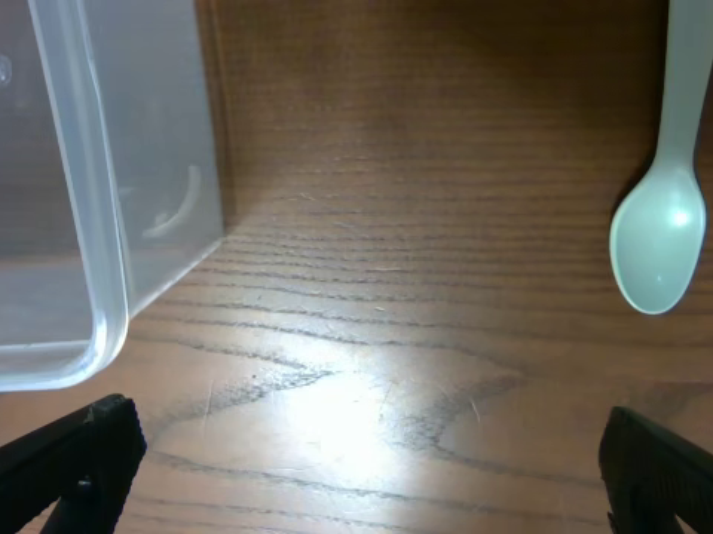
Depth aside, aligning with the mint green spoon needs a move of 10.9 cm right and 0.8 cm up.
